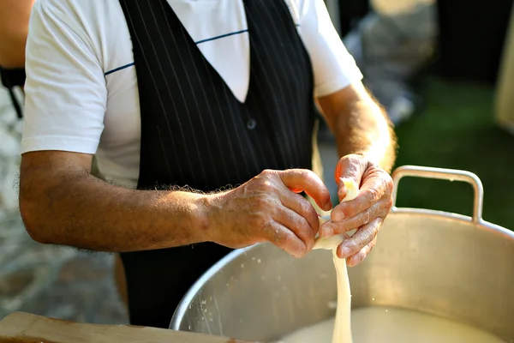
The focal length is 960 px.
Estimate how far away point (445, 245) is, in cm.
158.5
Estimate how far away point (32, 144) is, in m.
1.47
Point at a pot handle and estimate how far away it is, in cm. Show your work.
Location: (442, 177)
Opposite edges: (394, 171), (483, 194)
Apparent size = √((483 − 394)² + (194 − 171)²) = 92 px
True size ≈ 14.3 cm
Distance = focal length × true size ÷ apparent size = 960 × 14.3 ÷ 92 = 149.2 cm
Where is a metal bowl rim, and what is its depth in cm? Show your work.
Location: (242, 251)
Opposite edges: (175, 310), (509, 231)
Apparent size = √((509 − 175)² + (310 − 231)²) = 343 px
True size ≈ 51.5 cm
Distance = focal length × true size ÷ apparent size = 960 × 51.5 ÷ 343 = 144.1 cm
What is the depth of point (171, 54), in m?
1.56
